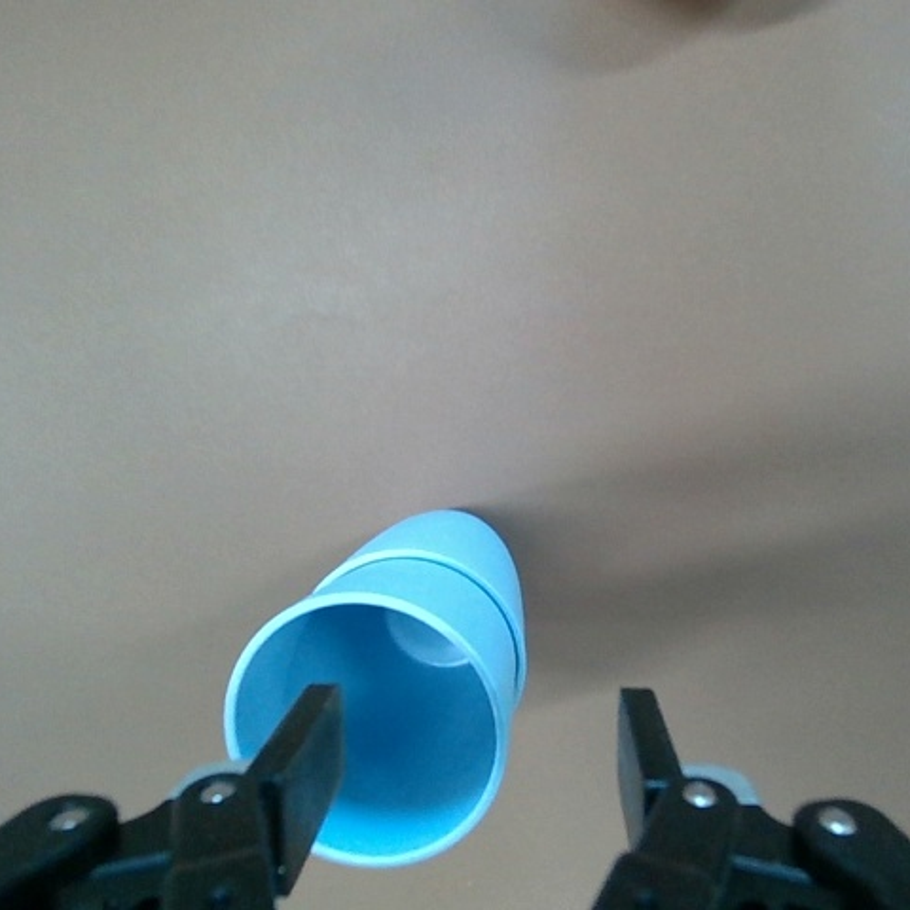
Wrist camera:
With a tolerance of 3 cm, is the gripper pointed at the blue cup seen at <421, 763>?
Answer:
No
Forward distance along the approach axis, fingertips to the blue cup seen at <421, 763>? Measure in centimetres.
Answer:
6.8 cm more.
